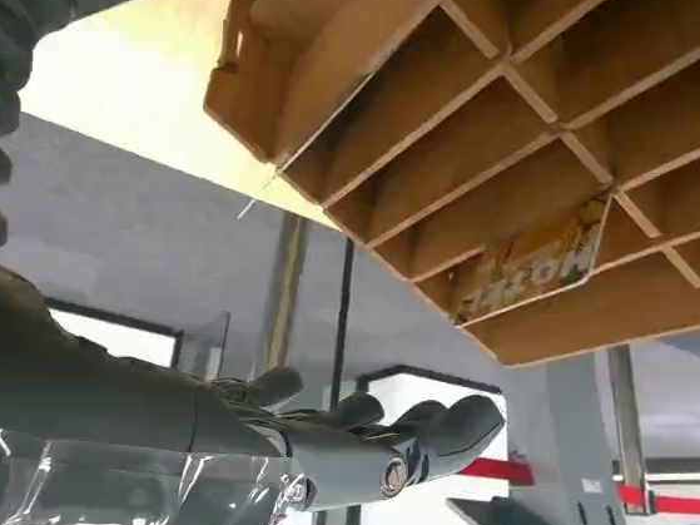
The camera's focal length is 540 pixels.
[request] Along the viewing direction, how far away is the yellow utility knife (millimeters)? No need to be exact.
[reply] There isn't a yellow utility knife in this view.
[request] Need the closer of pixel (501, 184) and pixel (188, 128) to the camera.
[reply] That would be pixel (501, 184).
[request] Point to the yellow card, then give the depth in millimeters.
[reply] (532, 273), 172 mm
